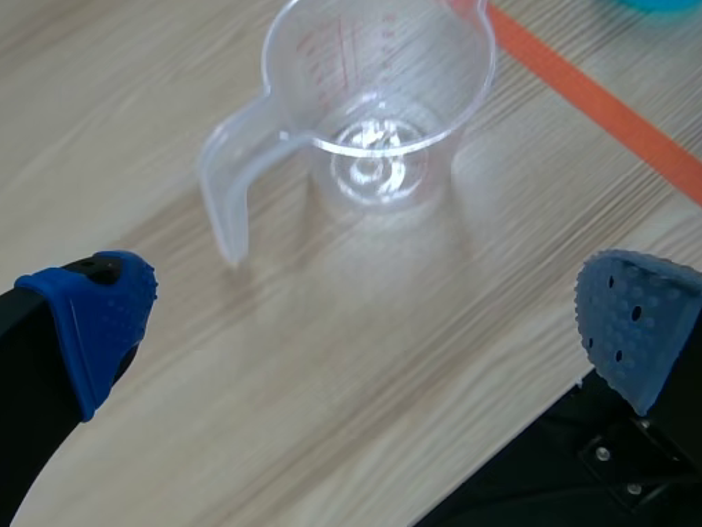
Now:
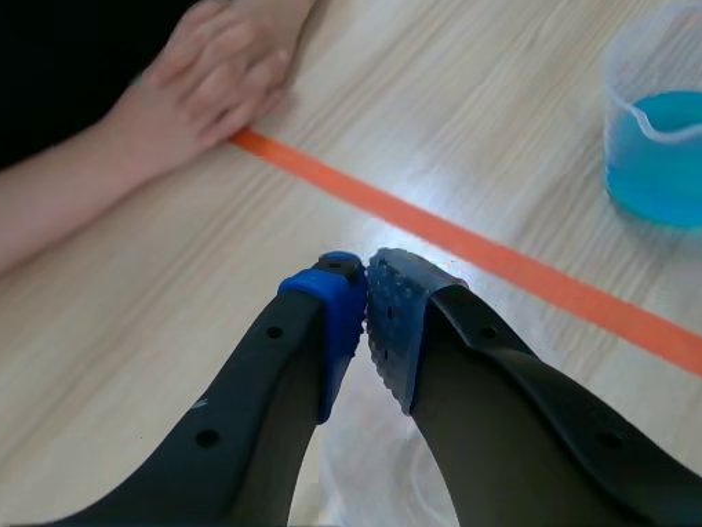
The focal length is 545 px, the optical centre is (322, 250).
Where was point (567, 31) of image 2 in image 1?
out of view
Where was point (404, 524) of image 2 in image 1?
[319, 188]
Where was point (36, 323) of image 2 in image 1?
out of view
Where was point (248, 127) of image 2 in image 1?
out of view
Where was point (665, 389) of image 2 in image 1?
[571, 131]
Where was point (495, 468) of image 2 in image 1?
on the gripper
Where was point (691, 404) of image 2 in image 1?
[587, 146]
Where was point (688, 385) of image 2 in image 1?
[591, 132]
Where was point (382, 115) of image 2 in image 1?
out of view
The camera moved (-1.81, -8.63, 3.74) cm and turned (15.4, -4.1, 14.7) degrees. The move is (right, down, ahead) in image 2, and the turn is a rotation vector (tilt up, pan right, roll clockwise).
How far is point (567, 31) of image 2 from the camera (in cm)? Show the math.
In image 1: out of view, so can't triangulate
Depth ≈ 40.8 cm
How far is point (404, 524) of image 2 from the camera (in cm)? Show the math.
In image 1: (319, 188)
Lens distortion: small
Without the rotation = (319, 188) rotated by (-15.4, 4.1, -14.7) degrees = (361, 332)
Disparity in y = 332 - 524 = -192 px
Pixels from centre = 332 - 250 = 82 px
Depth = (focal length × move down - pixels from centre × move ahead) / disparity = (545 × (-8.63) - 82 × 3.74) / (-192) = (-4703.35 - 306.68) / (-192) = -5010.03 / (-192) = 26.1 cm
